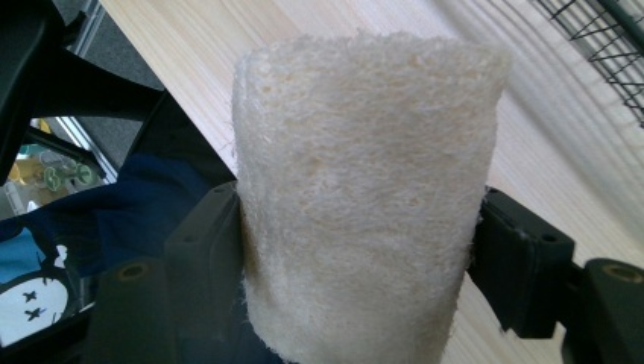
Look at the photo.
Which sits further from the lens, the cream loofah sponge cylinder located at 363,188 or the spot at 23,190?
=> spot at 23,190
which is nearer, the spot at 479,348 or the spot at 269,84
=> spot at 269,84
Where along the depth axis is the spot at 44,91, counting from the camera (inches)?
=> 13.8
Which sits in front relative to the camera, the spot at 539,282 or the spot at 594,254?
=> spot at 539,282
